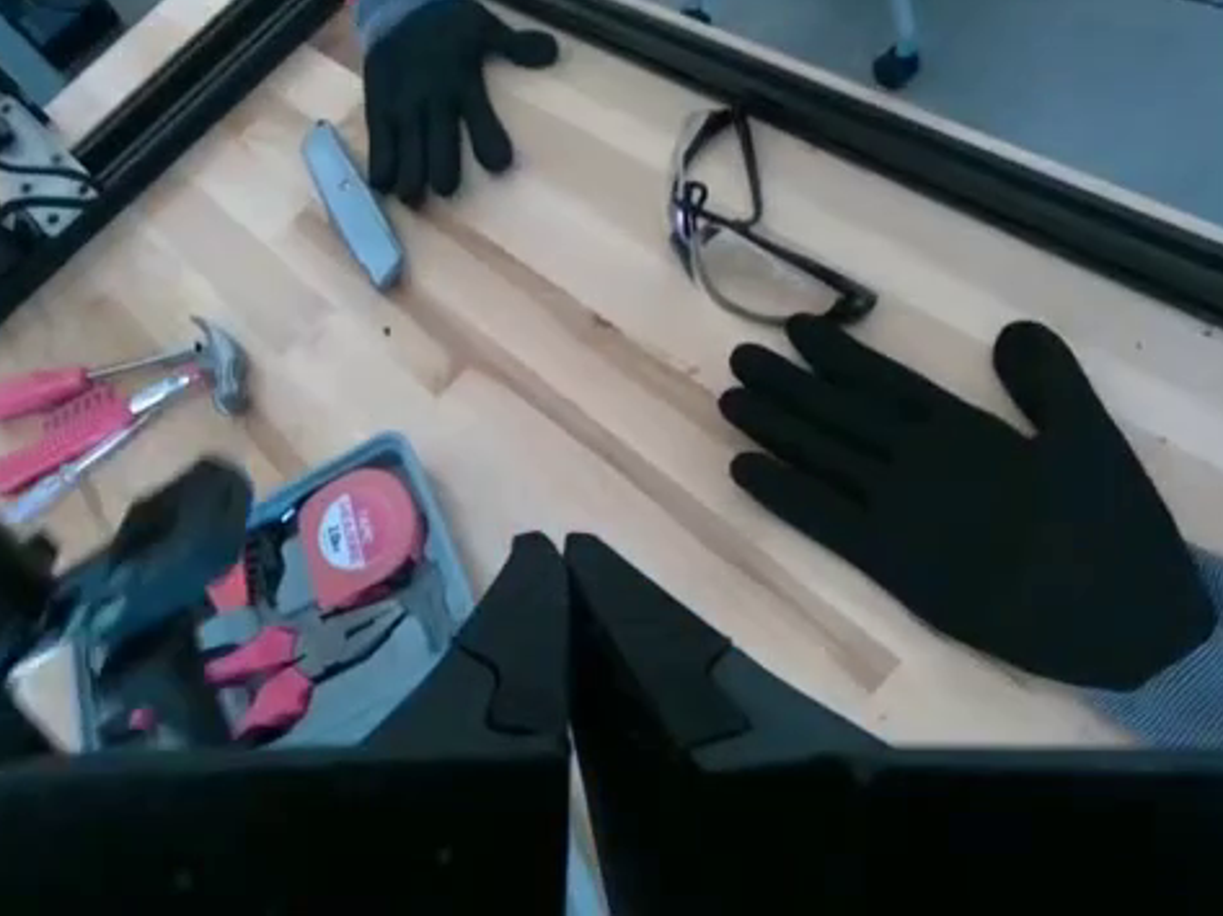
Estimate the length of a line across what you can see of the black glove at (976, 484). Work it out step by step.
Physical size ≈ 11.9 cm
Edges: (896, 597), (1070, 355)
Apparent size = sqrt((1070 - 896)^2 + (597 - 355)^2) = 298 px
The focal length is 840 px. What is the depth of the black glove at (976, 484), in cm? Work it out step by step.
Distance from the camera = focal length * physical size / apparent size = 840 * 11.9 / 298 = 33.5 cm
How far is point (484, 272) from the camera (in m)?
0.47
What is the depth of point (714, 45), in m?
0.47
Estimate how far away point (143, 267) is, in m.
0.57
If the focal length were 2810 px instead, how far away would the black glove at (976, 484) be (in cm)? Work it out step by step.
Distance from the camera = focal length * physical size / apparent size = 2810 * 11.9 / 298 = 112.2 cm
